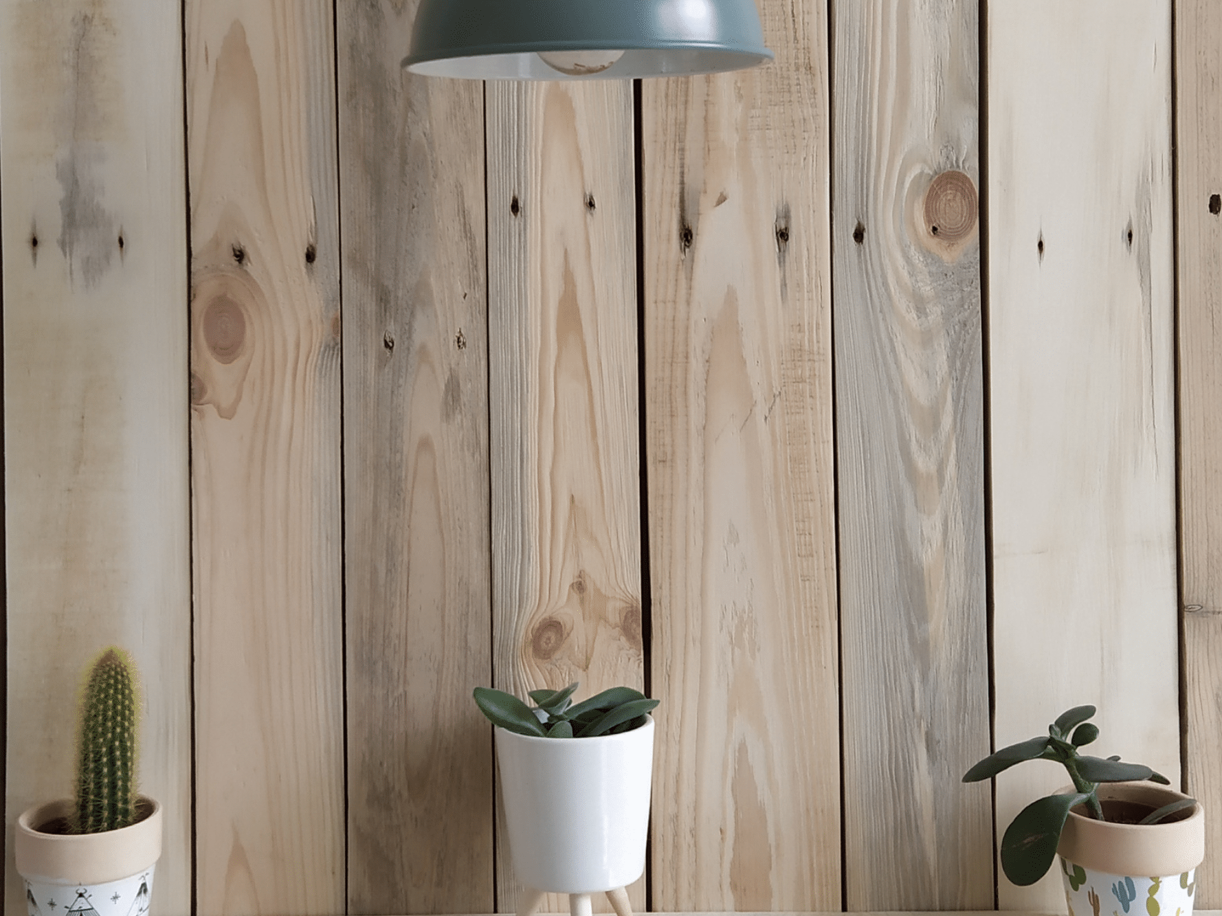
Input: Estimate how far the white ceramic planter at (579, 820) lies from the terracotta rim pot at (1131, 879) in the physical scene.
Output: I get 28.0 cm.
